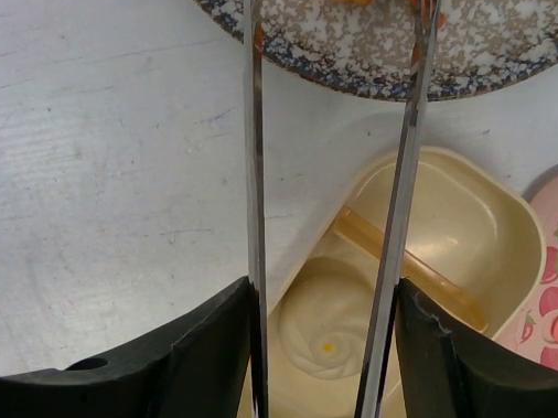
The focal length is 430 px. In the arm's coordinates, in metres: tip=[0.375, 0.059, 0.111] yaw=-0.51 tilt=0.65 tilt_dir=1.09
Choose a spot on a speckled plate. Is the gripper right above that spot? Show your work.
Speckled plate: pixel (515, 22)
Spot straight below the gripper: (336, 233)
Gap right in the image ≈ 0.086 m
Gap up in the image ≈ 0.105 m
Image right, in the arm's axes = (cos(yaw), sin(yaw)) = (cos(-0.51), sin(-0.51)) = (0.873, -0.488)
Image up, in the arm's axes = (-sin(yaw), cos(yaw)) = (0.488, 0.873)
Move = gap right × image right + gap up × image up = 0.086 × (0.873, -0.488) + 0.105 × (0.488, 0.873) = (0.126, 0.050) m
New position = tip + move = (0.375, 0.059) + (0.126, 0.050) = (0.501, 0.109) m
Distance to move = √(0.126² + 0.050²) = 0.136 m
Lined up (within 0.02 m)? 0.136 ≥ 0.02, so no
